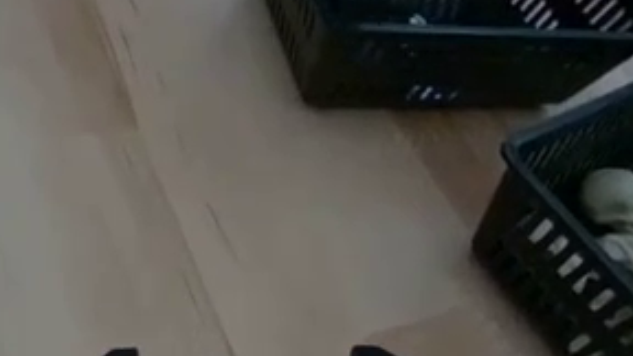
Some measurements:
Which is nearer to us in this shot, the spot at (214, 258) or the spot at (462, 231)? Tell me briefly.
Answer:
the spot at (214, 258)
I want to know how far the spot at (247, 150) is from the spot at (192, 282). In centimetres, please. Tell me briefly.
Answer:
It's about 6.5 cm.
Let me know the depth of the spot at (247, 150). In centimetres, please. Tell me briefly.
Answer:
Roughly 28.0 cm.
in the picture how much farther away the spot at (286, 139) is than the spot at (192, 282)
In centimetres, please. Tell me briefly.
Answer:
It's 5.5 cm deeper.
